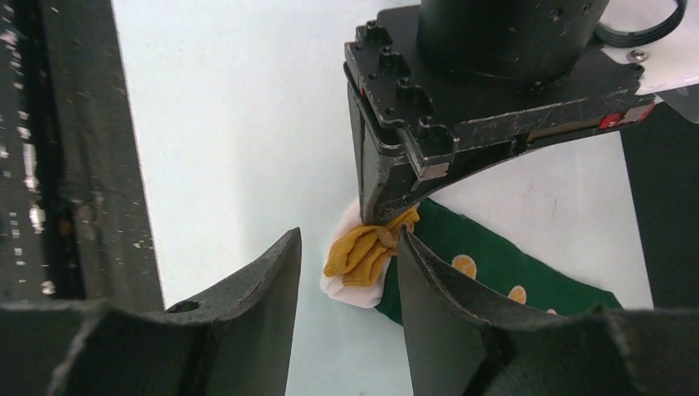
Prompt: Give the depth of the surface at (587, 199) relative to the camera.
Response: 29.6 cm

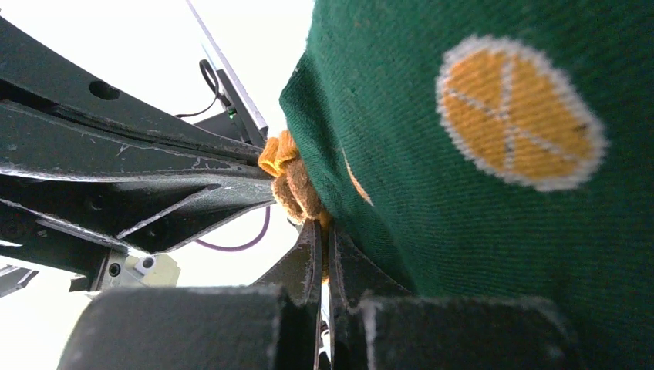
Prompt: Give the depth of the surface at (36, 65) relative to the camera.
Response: 10.6 cm

